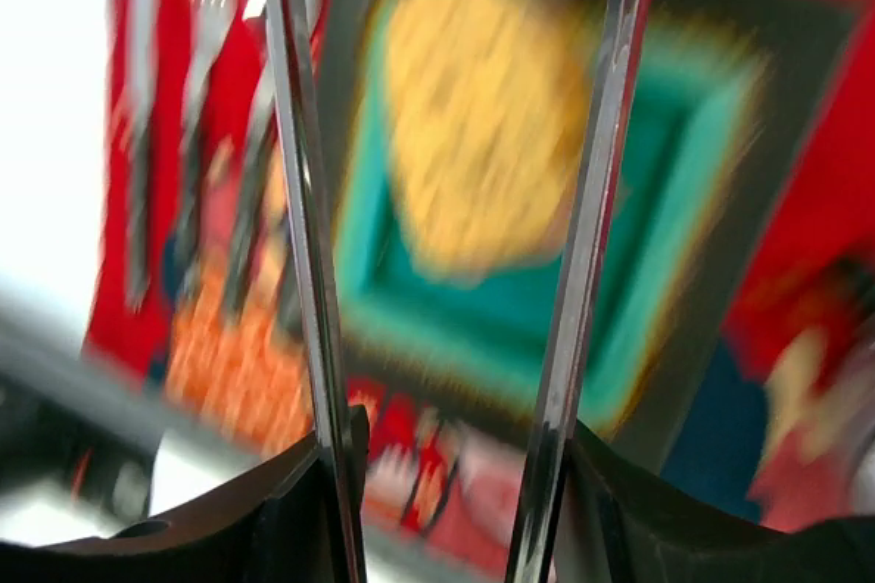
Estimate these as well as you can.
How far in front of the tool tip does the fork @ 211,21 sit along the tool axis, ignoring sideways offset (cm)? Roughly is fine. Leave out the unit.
24

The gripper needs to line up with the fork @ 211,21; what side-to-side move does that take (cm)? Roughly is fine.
13 left

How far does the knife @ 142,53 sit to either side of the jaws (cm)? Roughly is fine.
18 left

